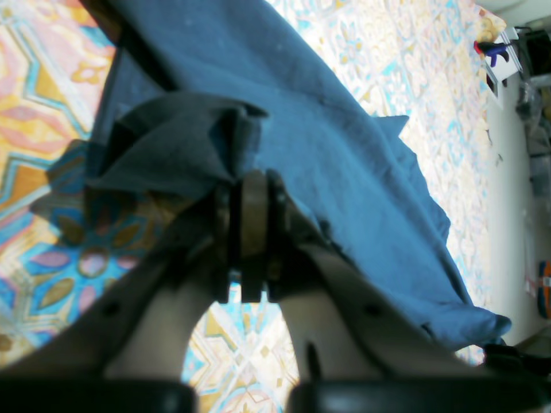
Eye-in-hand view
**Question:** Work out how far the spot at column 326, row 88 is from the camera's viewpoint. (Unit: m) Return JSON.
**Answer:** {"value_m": 0.297}

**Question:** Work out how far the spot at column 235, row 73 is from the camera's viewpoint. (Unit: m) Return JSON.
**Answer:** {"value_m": 0.247}

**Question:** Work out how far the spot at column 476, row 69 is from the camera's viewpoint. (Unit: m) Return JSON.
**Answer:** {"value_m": 0.765}

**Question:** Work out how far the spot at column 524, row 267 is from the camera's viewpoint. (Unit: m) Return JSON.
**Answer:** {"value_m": 1.008}

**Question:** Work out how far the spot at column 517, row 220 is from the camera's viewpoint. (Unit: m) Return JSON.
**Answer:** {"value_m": 0.986}

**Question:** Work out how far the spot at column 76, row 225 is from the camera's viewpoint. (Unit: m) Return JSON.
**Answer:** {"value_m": 0.158}

